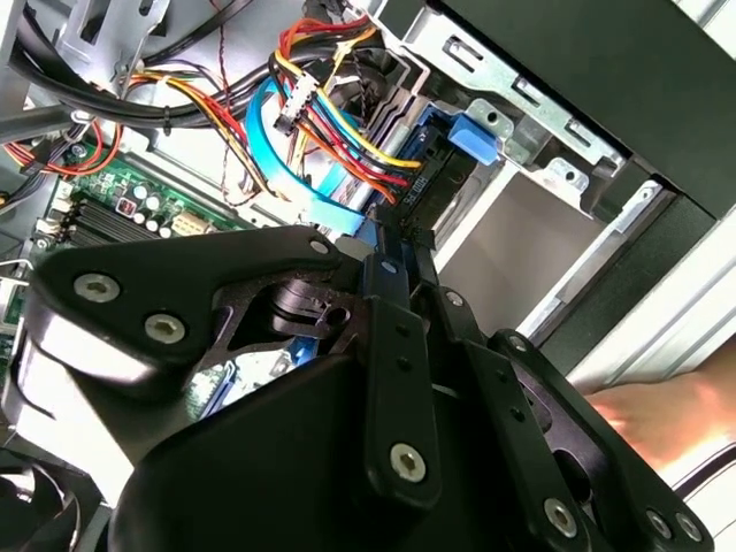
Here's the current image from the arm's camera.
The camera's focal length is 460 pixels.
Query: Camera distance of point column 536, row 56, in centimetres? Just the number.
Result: 13.0
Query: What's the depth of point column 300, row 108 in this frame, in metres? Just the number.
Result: 0.144
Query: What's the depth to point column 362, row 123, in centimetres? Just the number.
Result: 26.5
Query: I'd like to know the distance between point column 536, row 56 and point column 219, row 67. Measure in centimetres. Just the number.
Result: 21.4
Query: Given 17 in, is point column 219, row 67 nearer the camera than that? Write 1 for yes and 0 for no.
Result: 1
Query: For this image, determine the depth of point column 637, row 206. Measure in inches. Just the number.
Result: 6.2
